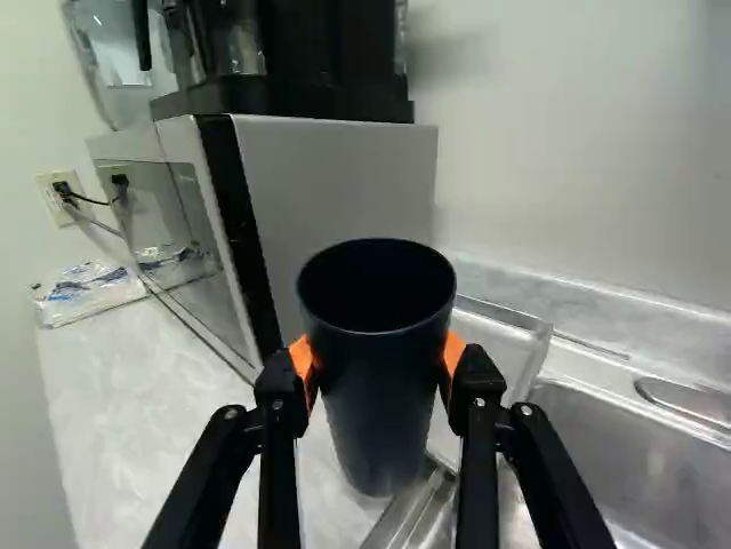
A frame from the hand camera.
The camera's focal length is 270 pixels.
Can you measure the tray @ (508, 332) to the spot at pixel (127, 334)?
27.5 inches
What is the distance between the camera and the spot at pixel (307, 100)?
11.2 inches
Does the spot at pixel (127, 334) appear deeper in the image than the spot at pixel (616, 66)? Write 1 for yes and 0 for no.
1
